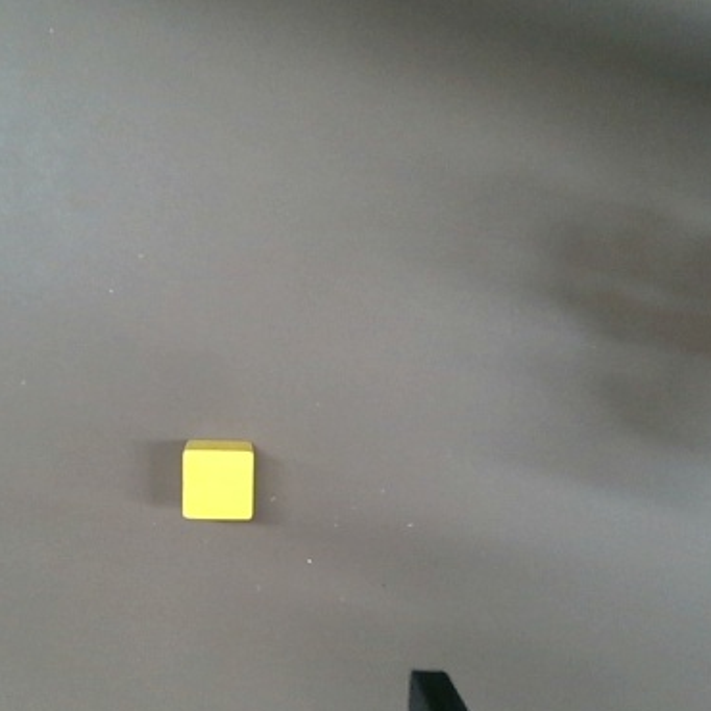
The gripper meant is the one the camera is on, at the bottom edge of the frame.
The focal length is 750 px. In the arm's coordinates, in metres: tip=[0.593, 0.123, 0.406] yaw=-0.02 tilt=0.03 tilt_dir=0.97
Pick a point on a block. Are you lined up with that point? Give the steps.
Block: at (220, 483)
Spot straight below the gripper: (218, 455)
Offset right in the image ~ 0.000 m
Offset up in the image ~ -0.019 m
Image right, in the arm's axes = (cos(yaw), sin(yaw)) = (cos(-0.02), sin(-0.02)) = (1.000, -0.020)
Image up, in the arm's axes = (-sin(yaw), cos(yaw)) = (0.020, 1.000)
Move = offset right * image right + offset up * image up = 0.000 * (1.000, -0.020) + (-0.019) * (0.020, 1.000) = (0.000, -0.019) m
Target = tip + move = (0.593, 0.123) + (0.000, -0.019) = (0.593, 0.104) m
Distance to move = sqrt(0.000**2 + (-0.019)**2) = 0.019 m
Lined up (within 0.02 m)? 0.019 < 0.02, so yes
